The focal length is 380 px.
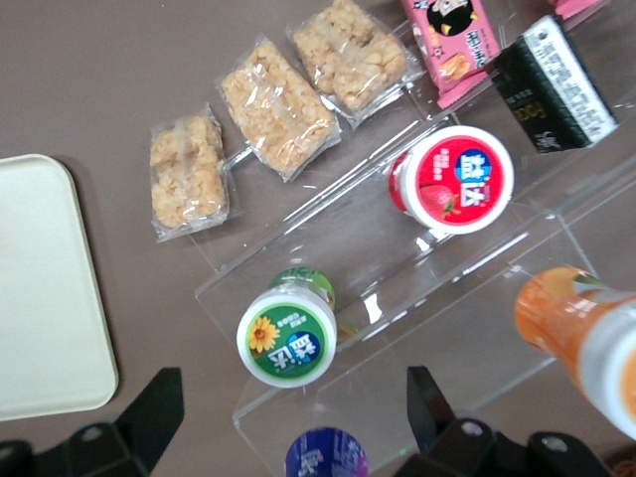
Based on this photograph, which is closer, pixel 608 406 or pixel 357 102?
pixel 608 406

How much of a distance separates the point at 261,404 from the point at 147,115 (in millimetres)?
289

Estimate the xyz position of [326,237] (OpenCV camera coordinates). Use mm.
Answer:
(4, -2, 369)

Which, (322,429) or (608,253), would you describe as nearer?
(322,429)

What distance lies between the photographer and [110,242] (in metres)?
0.386

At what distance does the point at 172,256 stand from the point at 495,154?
12.29 inches

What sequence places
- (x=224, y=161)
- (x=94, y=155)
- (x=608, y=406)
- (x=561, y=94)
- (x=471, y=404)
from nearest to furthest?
(x=608, y=406)
(x=561, y=94)
(x=471, y=404)
(x=224, y=161)
(x=94, y=155)

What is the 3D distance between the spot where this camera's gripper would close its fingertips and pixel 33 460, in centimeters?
8.7

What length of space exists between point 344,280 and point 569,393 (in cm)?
25.1

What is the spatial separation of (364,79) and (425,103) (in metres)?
0.079

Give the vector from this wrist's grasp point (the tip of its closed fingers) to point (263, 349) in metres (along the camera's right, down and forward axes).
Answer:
(-0.022, 0.007, 0.054)

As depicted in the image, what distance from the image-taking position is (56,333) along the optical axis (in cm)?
40.0

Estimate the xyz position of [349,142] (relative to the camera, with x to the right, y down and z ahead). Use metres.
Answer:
(0.025, -0.090, 0.356)

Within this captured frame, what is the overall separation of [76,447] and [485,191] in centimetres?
19.0

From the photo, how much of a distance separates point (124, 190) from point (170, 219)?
93mm

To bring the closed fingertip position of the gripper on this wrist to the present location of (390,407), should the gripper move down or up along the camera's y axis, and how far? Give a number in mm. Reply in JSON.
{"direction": "down", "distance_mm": 52}

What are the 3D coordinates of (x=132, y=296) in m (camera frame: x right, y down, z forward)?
(-0.195, 0.059, 0.392)

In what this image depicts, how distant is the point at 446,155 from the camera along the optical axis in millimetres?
191

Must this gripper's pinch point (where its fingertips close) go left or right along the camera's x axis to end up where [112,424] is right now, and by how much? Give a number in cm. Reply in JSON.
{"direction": "left", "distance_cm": 4.7}

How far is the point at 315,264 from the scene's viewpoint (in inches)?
14.71

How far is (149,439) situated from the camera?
0.367 feet

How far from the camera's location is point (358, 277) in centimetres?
37.2

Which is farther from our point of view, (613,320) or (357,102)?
(357,102)

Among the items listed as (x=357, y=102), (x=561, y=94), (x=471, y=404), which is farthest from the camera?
(x=357, y=102)

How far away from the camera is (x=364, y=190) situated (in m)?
0.360

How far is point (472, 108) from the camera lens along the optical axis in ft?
1.136

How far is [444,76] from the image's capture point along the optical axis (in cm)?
28.7
